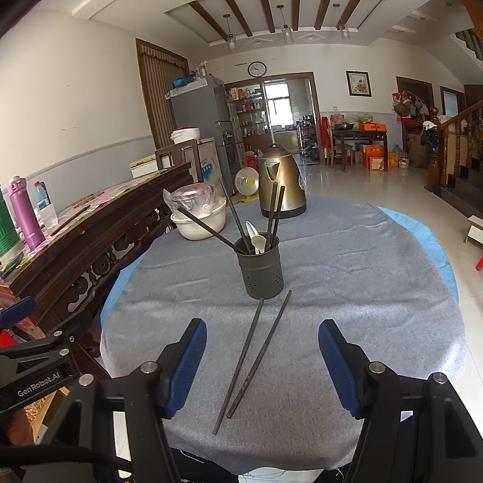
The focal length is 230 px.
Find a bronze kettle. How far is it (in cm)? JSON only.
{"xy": [278, 167], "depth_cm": 63.9}
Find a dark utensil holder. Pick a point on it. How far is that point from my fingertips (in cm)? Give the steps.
Where the fingertips would meet: pixel (262, 325), depth ≈ 12.9 cm
Dark utensil holder: pixel (261, 270), depth ≈ 38.5 cm
Forward = object depth − fingertip depth = 38.5 − 12.9 = 25.6 cm
Right of the fingertips ≈ 0.1 cm
Down from the fingertips ≈ -2.3 cm
Distance = √(forward² + right² + down²) = √(25.6² + 0.1² + (-2.3)²) = 25.7 cm
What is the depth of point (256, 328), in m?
0.362
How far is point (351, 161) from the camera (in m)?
3.883
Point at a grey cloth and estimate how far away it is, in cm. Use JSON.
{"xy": [352, 267], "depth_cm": 45.1}
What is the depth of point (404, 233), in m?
0.496
